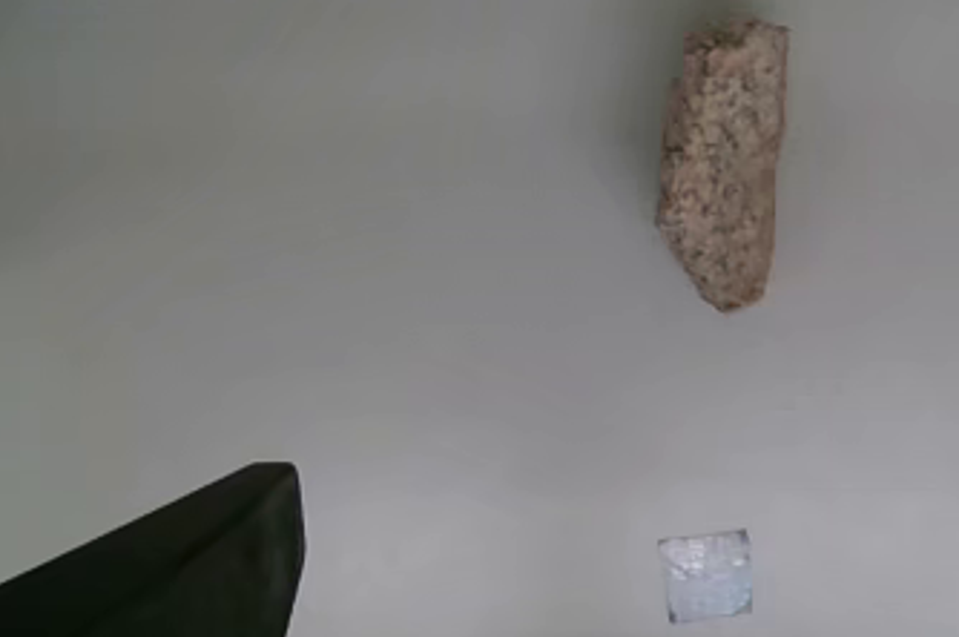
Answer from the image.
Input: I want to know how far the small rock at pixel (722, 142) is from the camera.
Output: 23.2 centimeters, roughly.
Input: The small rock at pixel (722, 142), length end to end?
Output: Roughly 6.1 centimeters.
